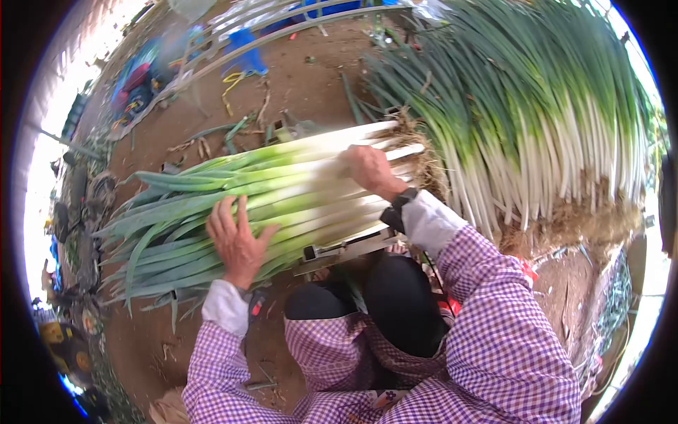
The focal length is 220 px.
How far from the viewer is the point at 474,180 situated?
66.6 centimetres

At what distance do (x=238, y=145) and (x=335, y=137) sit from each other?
68.3cm

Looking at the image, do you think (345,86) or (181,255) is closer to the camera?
(181,255)

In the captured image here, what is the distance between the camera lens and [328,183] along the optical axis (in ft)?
1.531

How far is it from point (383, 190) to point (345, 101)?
0.731 metres

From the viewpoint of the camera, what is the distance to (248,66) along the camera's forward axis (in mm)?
1010

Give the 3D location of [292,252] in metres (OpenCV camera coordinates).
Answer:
(-0.114, 0.103, 0.451)

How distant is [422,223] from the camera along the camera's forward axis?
32.8 cm

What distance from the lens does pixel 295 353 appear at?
306 mm

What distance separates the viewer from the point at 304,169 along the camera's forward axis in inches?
17.44

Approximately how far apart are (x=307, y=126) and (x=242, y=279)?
30.01 inches

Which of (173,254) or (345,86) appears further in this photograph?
(345,86)

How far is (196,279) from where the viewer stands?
372 mm

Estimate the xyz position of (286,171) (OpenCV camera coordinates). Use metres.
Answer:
(-0.122, -0.069, 0.434)

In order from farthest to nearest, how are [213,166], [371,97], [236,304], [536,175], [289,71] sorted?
[289,71] > [371,97] > [536,175] > [213,166] > [236,304]

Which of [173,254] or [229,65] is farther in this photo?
[229,65]

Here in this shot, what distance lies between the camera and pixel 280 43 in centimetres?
107.2

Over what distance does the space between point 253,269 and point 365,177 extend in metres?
0.272

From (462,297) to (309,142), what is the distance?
45.6 centimetres

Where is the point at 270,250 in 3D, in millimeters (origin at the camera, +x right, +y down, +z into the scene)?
(-152, 92, 416)

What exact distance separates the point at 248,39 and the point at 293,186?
41.42 inches

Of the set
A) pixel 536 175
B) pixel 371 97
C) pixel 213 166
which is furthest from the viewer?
pixel 371 97

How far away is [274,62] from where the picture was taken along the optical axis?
1044 millimetres
